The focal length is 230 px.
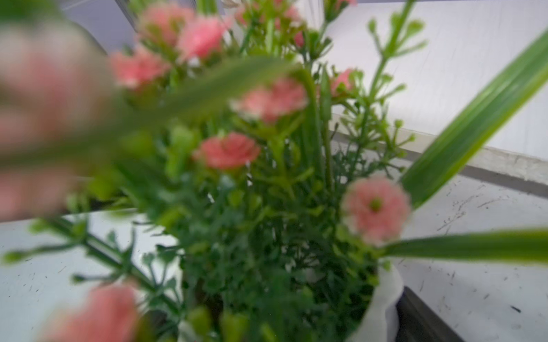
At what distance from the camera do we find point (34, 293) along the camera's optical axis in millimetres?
208

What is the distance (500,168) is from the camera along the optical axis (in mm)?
124

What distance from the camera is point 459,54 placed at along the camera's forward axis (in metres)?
0.18

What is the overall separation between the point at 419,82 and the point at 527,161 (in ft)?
0.27

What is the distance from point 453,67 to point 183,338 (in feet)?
0.73

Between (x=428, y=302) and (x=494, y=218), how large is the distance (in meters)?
0.08

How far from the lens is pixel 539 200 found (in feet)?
0.52

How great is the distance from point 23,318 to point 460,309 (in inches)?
12.36

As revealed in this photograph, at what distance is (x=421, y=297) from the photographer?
0.14m

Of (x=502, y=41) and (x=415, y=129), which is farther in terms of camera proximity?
(x=502, y=41)

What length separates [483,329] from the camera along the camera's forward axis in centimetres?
12.5

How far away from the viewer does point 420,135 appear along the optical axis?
0.456 ft

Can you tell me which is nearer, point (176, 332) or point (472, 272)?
point (176, 332)

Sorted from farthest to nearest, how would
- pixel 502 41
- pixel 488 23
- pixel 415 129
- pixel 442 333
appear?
pixel 488 23 → pixel 502 41 → pixel 415 129 → pixel 442 333

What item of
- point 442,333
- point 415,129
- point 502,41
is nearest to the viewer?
point 442,333

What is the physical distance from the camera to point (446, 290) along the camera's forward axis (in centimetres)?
14.0

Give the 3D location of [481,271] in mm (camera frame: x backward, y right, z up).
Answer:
(-141, 130, -59)

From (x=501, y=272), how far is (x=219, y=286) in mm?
173

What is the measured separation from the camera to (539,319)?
4.81 inches

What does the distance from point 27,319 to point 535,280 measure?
1.171 feet

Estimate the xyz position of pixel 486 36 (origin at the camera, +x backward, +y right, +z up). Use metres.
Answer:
(-0.184, 0.176, 0.103)

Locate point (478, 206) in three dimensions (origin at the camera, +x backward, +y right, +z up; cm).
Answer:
(-16.6, 15.1, -2.5)
